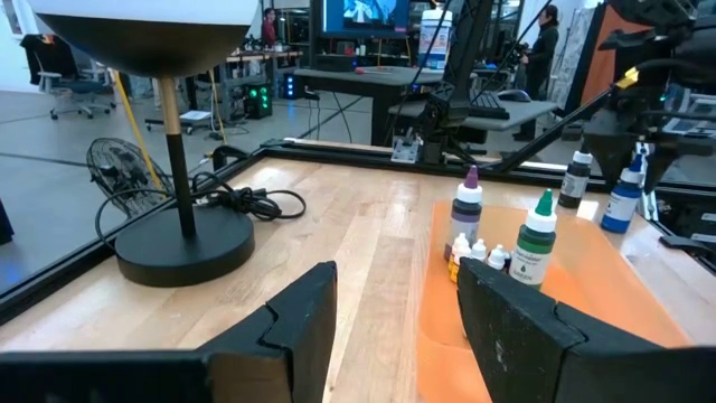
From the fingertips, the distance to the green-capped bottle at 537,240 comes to 11.3 inches.
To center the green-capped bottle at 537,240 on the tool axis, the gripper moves 6.3 inches right and 3.7 inches down.
